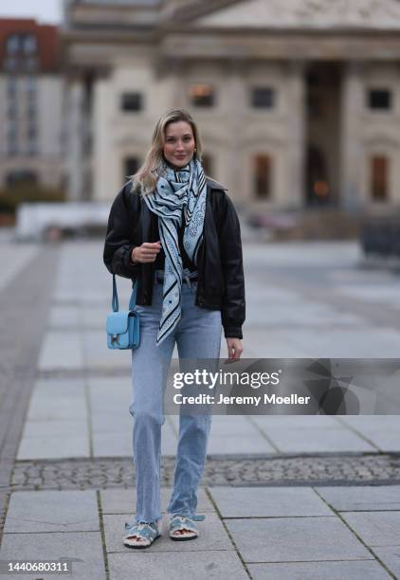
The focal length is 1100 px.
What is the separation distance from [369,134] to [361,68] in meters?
5.24

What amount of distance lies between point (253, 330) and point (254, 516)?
9438 millimetres

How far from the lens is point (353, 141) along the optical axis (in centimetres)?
7500

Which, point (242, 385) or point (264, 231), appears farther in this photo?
point (264, 231)

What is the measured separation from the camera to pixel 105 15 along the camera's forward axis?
253 feet

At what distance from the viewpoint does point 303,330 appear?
15383mm

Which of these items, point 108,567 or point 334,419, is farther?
point 334,419

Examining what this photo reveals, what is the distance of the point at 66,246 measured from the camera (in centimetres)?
5372

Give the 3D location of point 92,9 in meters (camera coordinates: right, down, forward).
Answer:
(-7.59, -19.75, 77.62)

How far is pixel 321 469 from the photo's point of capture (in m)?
7.34

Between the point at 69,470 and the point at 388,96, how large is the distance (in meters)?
70.9

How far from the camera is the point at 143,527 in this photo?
17.8 ft

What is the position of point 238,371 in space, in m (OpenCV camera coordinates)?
(0.18, 0.37, 5.04)

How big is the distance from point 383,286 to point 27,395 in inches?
601

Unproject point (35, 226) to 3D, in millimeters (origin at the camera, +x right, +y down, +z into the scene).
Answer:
(-8925, -3421, 59750)

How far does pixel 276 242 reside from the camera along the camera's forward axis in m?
59.6

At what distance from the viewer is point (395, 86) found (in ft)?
245

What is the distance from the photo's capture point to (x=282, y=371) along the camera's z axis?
16.3 ft

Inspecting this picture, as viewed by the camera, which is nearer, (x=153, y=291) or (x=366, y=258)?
(x=153, y=291)

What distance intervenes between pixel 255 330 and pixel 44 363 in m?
3.98

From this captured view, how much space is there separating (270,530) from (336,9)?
3.79 meters

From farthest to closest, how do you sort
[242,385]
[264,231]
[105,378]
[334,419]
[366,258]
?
[264,231]
[366,258]
[105,378]
[334,419]
[242,385]

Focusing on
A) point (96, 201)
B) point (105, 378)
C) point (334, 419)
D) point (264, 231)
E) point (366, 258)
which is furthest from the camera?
point (96, 201)
